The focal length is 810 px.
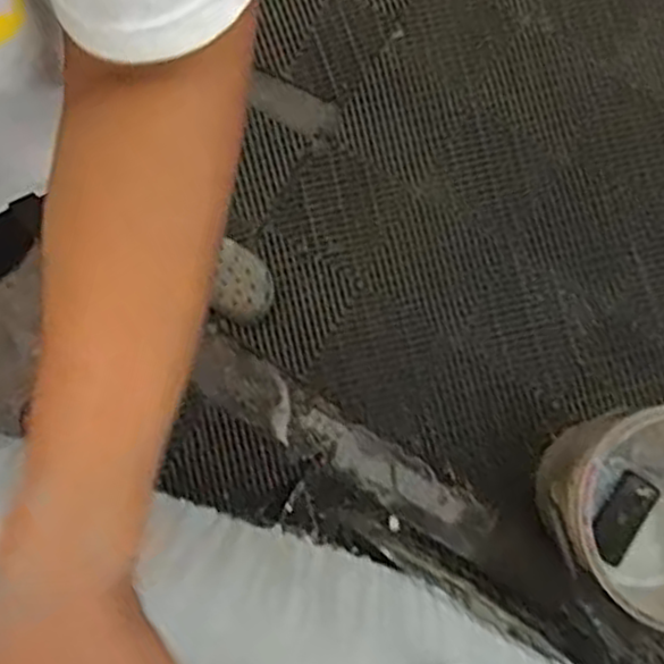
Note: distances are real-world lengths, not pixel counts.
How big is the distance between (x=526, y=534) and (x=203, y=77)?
1.274 metres

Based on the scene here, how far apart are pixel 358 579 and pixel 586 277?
927 mm

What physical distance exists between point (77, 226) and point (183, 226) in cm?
4.6

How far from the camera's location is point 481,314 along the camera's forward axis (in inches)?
58.88

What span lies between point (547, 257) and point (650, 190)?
0.227 m

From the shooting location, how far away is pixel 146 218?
339mm

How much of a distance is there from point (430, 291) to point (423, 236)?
0.331 ft

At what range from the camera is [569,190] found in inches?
59.47

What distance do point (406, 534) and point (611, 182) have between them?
2.422 ft

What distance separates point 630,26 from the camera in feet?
4.967

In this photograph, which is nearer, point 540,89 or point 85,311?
point 85,311

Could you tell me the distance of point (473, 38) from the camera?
150.4 centimetres

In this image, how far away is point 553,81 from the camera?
151.0 cm

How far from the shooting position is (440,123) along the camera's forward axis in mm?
1498

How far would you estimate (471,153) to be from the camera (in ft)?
4.924

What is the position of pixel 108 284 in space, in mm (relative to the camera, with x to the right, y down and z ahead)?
(-95, -21, 344)

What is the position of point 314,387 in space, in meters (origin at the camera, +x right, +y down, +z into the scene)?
(-0.030, 0.094, 1.448)

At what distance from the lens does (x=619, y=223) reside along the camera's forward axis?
4.943 feet

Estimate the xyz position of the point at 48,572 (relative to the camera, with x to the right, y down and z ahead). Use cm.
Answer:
(-12.2, 10.3, 35.9)

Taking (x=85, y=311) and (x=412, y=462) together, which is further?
(x=412, y=462)
